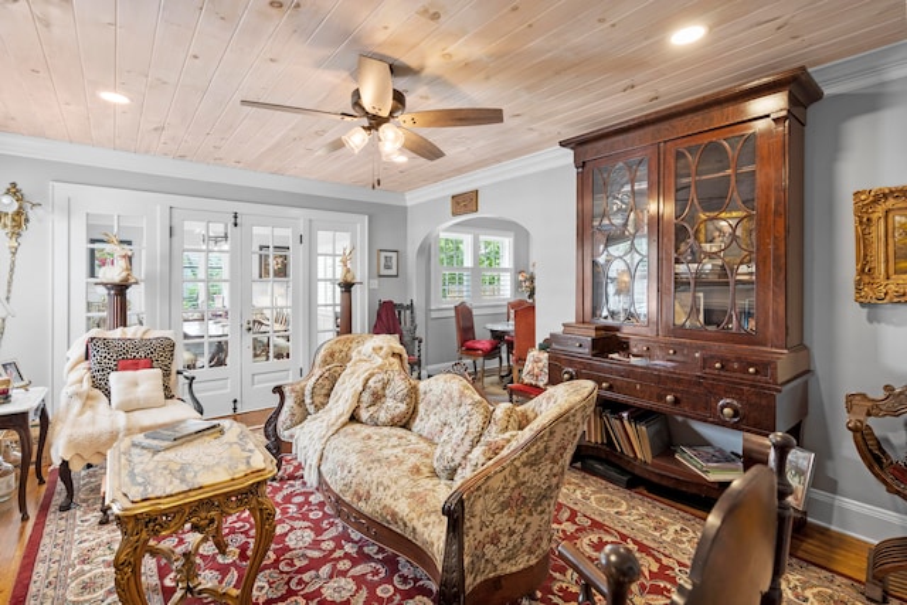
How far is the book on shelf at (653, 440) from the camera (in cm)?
284.8
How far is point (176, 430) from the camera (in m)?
2.164
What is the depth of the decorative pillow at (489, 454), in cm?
180.9
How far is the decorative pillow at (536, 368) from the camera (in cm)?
362.3
